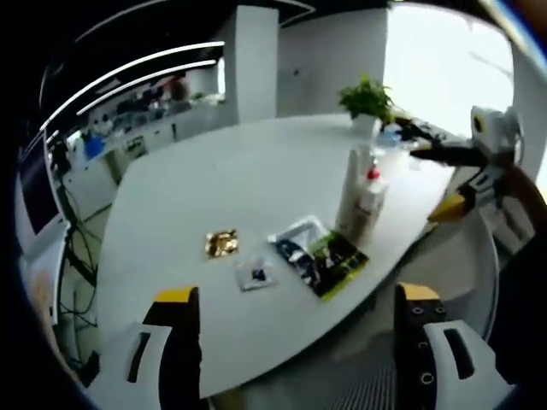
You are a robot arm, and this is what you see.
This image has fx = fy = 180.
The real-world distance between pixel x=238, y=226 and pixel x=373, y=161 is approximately 29 centimetres.
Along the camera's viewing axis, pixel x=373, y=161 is 28 centimetres out.
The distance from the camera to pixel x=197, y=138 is 90 centimetres.
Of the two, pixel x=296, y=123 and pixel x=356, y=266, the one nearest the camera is pixel x=356, y=266.
